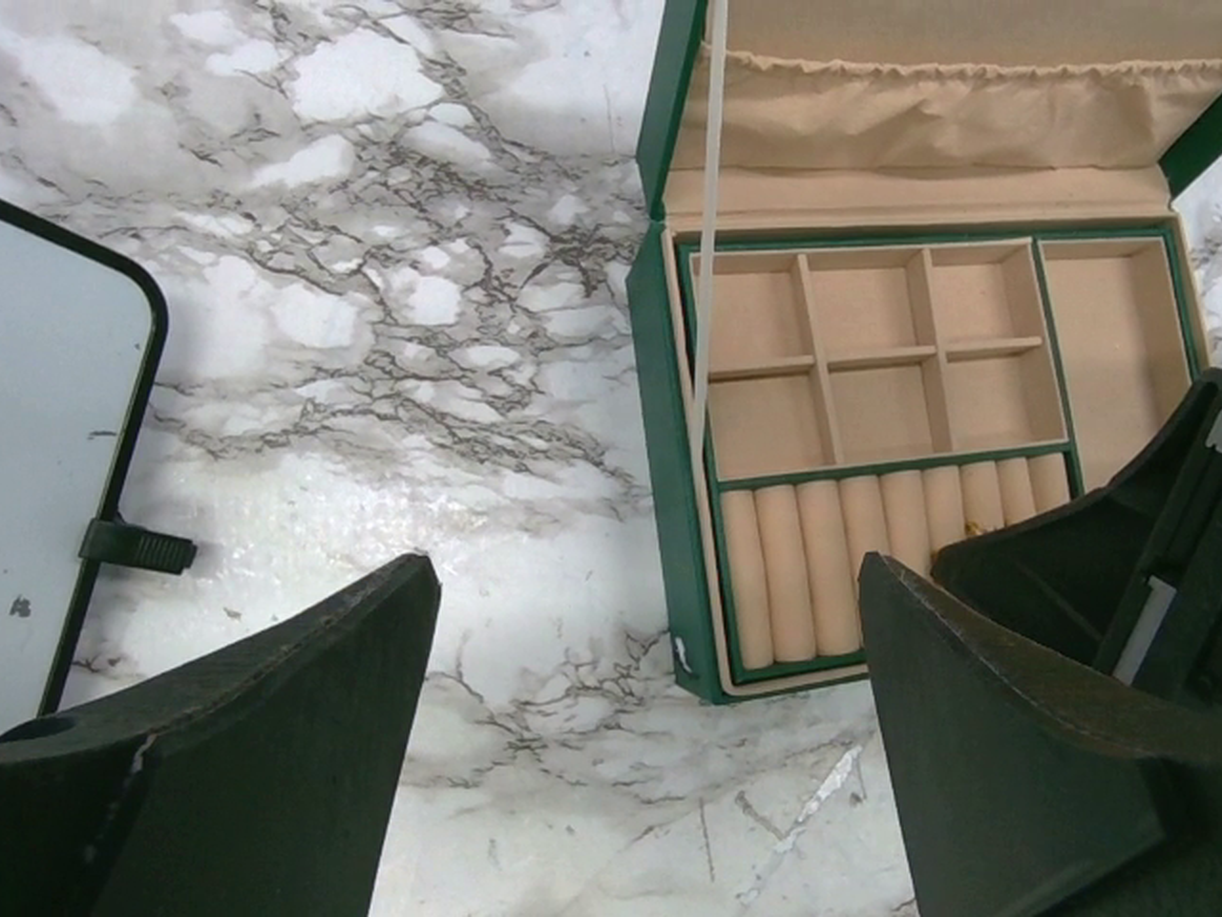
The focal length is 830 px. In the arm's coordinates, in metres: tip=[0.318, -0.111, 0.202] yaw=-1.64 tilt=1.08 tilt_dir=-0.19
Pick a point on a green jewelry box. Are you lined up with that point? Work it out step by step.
Green jewelry box: pixel (955, 363)
Going straight down, the gripper lands at: (560, 604)
Error right in the picture ≈ 0.152 m
Error up in the picture ≈ 0.096 m
Picture right, in the arm's axes = (cos(yaw), sin(yaw)) = (cos(-1.64), sin(-1.64)) = (-0.069, -0.998)
Picture up, in the arm's axes = (-sin(yaw), cos(yaw)) = (0.998, -0.069)
Move = error right × picture right + error up × picture up = 0.152 × (-0.069, -0.998) + 0.096 × (0.998, -0.069) = (0.085, -0.158) m
Goal = tip + move = (0.318, -0.111) + (0.085, -0.158) = (0.403, -0.269) m
Distance to move = √(0.085² + (-0.158)²) = 0.179 m
Lined up (within 0.02 m)? 0.179 ≥ 0.02, so no
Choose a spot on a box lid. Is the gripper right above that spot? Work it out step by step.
Box lid: pixel (894, 85)
Going straight down, the gripper lands at: (560, 604)
Error right in the picture ≈ 0.097 m
Error up in the picture ≈ 0.167 m
Picture right, in the arm's axes = (cos(yaw), sin(yaw)) = (cos(-1.64), sin(-1.64)) = (-0.069, -0.998)
Picture up, in the arm's axes = (-sin(yaw), cos(yaw)) = (0.998, -0.069)
Move = error right × picture right + error up × picture up = 0.097 × (-0.069, -0.998) + 0.167 × (0.998, -0.069) = (0.160, -0.108) m
Goal = tip + move = (0.318, -0.111) + (0.160, -0.108) = (0.478, -0.219) m
Distance to move = √(0.160² + (-0.108)²) = 0.193 m
Lined up (within 0.02 m)? 0.193 ≥ 0.02, so no
